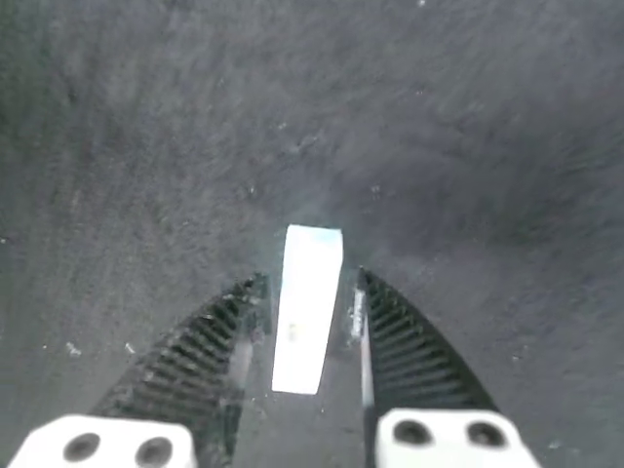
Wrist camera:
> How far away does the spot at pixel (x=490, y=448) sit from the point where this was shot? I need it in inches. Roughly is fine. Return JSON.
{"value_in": 3}
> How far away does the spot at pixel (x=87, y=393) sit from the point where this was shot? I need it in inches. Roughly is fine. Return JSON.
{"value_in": 8}
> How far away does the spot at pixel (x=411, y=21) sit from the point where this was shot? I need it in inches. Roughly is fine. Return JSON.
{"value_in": 4}
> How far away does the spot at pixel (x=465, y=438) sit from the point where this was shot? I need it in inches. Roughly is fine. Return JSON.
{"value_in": 3}
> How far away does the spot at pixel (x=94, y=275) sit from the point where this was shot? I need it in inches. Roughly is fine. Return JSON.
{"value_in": 6}
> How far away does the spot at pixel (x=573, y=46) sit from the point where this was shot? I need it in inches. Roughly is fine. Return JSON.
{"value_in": 4}
